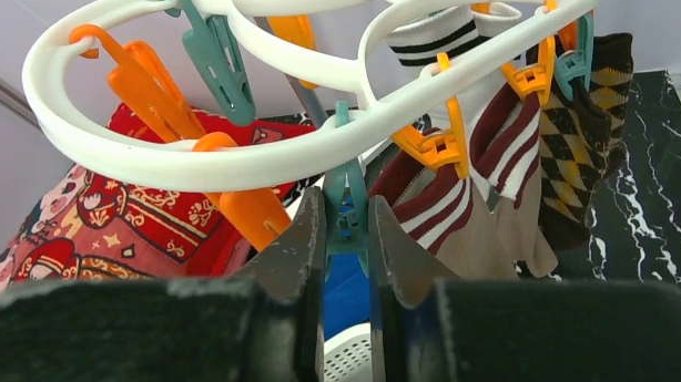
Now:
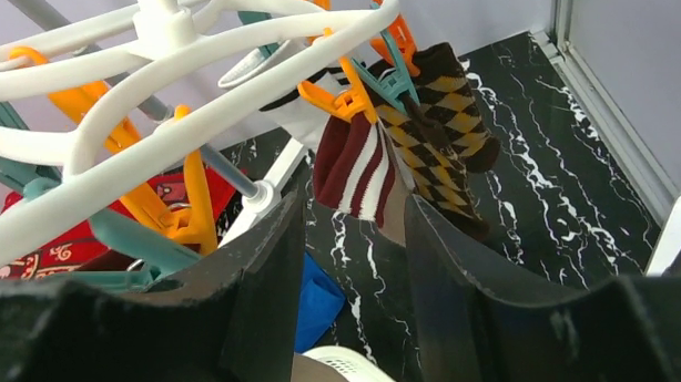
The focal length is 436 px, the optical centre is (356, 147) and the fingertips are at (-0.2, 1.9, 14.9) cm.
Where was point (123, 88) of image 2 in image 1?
[379, 22]
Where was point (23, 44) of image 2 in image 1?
out of view
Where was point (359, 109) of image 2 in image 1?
[539, 87]
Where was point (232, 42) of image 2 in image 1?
out of view
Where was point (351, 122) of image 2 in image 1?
[523, 98]
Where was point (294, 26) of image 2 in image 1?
out of view
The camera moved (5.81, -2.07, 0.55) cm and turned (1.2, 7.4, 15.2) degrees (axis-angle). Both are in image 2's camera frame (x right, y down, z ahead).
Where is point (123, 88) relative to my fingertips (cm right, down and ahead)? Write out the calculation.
Match in image 1: (379, 22)
Lens distortion: small
Corrected for the turn = (379, 22) rotated by (-1.2, -7.4, -15.2) degrees = (291, 37)
Shift in x = 291 − 123 = 168 px
Pixels from centre = 291 − 356 = -65 px
Depth = (focal length × move right − pixels from centre × move ahead) / shift = (436 × 5.81 − (-65) × 0.55) / 168 = (2533.16 − (-35.75)) / 168 = 2568.91 / 168 = 15.3 cm
Right of the camera = (x − centre x) × depth / focal length = (123 − 356) × 15.3 / 436 = -8.2 cm
Down from the camera = (y − centre y) × depth / focal length = (88 − 147) × 15.3 / 436 = -2.1 cm
From the fingertips = (right, down, depth) − fingertips = (-8.2, -2.1, 15.3) − (-0.2, 1.9, 14.9) = (-8.0, -4.0, 0.4) cm
Between the fingers? no
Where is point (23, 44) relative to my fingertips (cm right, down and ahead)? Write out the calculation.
Match in image 1: out of view, so can't triangulate
Estimated depth ≈ 19.5 cm
Right of the camera ≈ -15.1 cm
Down from the camera ≈ -4.7 cm
From the fingertips = (right, down, depth) − fingertips = (-15.1, -4.7, 19.5) − (-0.2, 1.9, 14.9) = (-14.9, -6.6, 4.6) cm
Between the fingers? no
